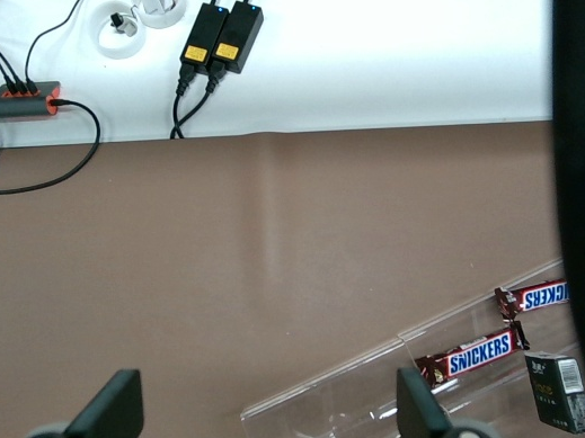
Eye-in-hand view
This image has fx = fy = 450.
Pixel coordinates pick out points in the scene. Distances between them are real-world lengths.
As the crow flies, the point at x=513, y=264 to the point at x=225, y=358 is 39 cm.
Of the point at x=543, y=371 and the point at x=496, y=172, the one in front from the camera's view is the point at x=543, y=371.
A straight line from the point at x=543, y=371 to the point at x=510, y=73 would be 43 cm long.
